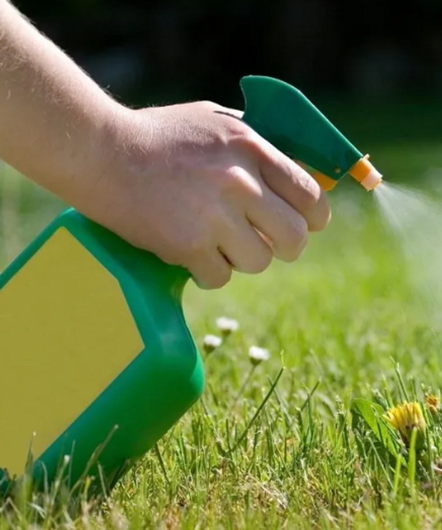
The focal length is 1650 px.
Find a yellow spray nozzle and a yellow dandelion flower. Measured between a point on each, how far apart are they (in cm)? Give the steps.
Yellow spray nozzle: at (366, 174), depth: about 77.9 cm
Yellow dandelion flower: at (408, 422), depth: about 75.5 cm
Offset in the image plane: about 11.6 cm
Depth offset = 77.9 - 75.5 = 2.4 cm
Straight-line distance = sqrt(offset in the image plane^2 + depth offset^2) = sqrt(11.6^2 + 2.4^2) = 11.8 cm
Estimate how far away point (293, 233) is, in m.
0.759
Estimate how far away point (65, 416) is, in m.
0.754
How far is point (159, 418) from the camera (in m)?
0.746
